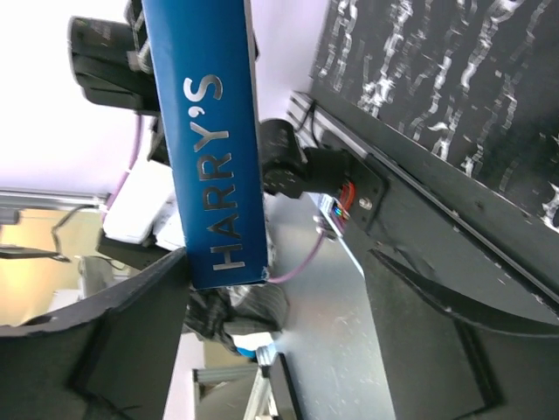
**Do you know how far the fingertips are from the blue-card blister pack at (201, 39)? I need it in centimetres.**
Close to 8.9 centimetres.

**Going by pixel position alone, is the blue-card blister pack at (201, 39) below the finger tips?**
No.

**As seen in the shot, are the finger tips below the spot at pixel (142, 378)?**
No.

